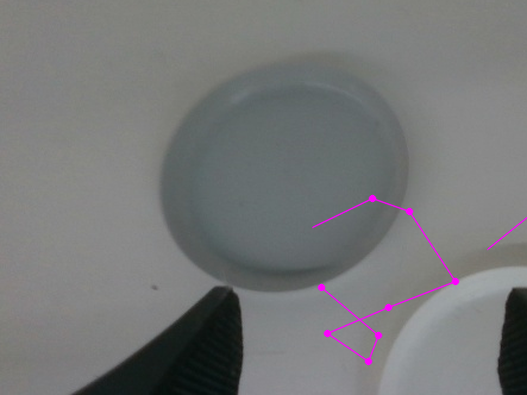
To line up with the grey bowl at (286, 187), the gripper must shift left.
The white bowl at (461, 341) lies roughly 10.6 inches from the fingertips.
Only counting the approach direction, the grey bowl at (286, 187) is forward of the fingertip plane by 11.3 inches.
